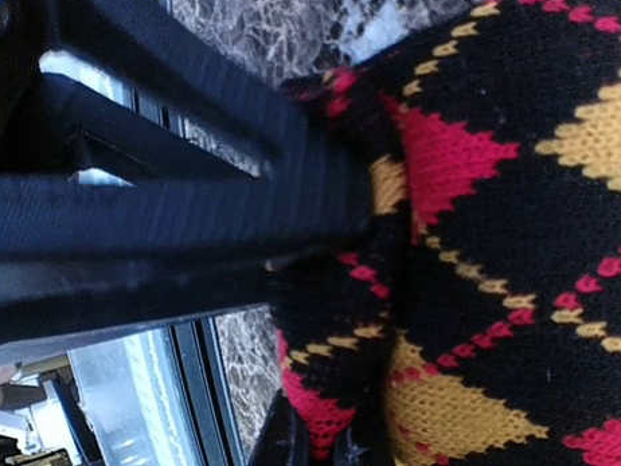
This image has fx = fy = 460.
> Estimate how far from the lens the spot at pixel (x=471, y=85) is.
0.057 meters
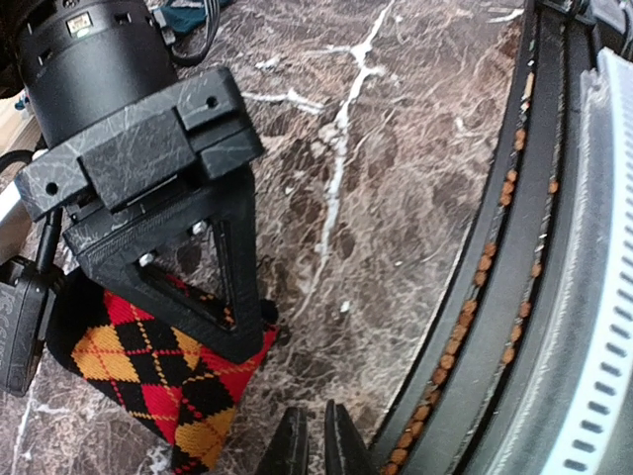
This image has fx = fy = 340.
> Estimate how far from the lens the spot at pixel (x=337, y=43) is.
0.230 meters
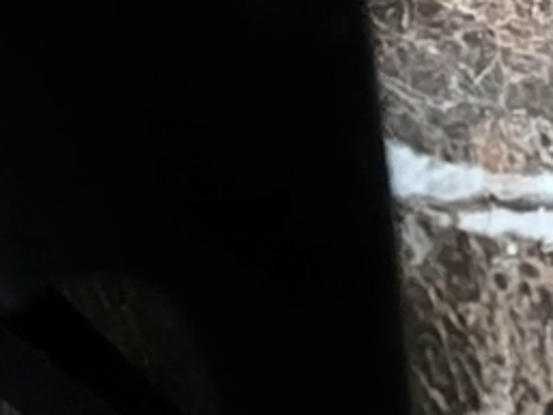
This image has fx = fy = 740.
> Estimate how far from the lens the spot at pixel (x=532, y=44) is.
0.097 meters
